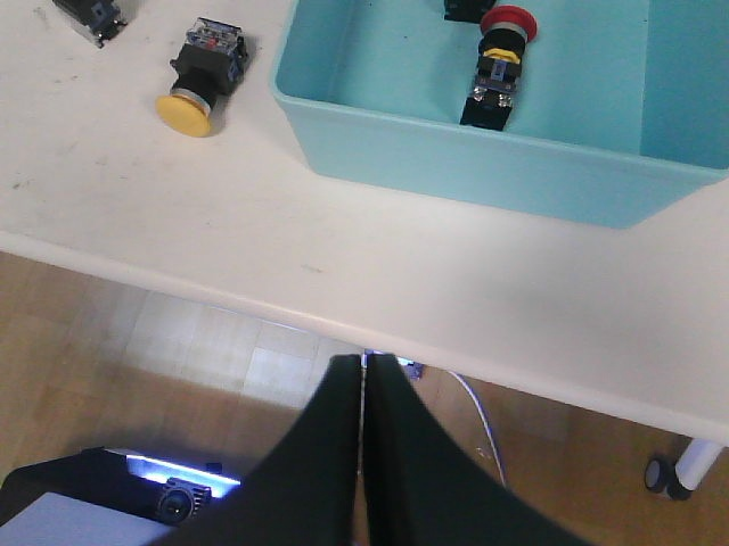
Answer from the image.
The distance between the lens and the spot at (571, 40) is 16.1 inches.
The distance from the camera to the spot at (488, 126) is 15.2 inches.
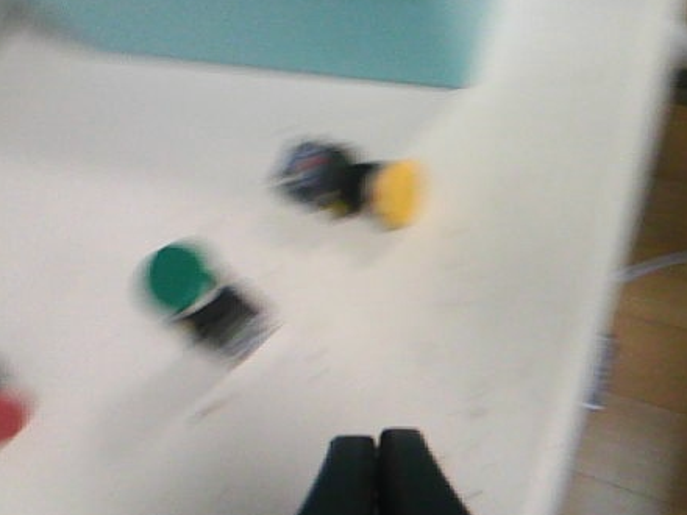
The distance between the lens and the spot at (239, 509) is 14.9 inches.
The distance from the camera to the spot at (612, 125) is 16.1 inches.
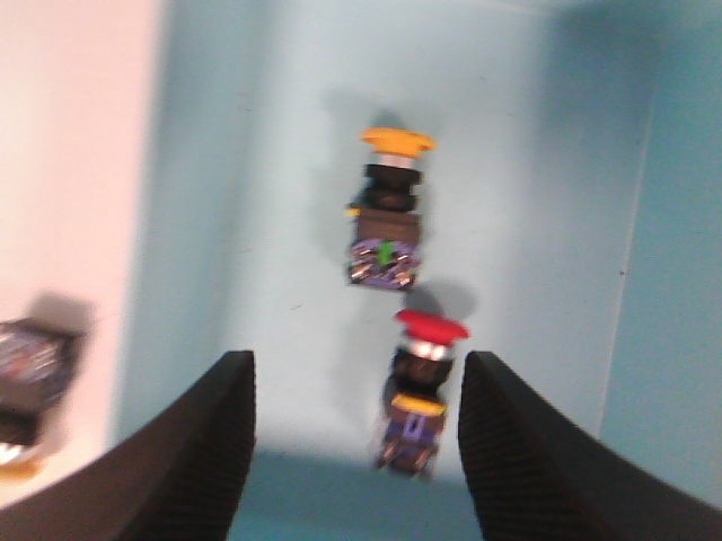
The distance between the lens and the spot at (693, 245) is 9.8 inches.
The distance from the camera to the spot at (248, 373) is 4.1 inches.
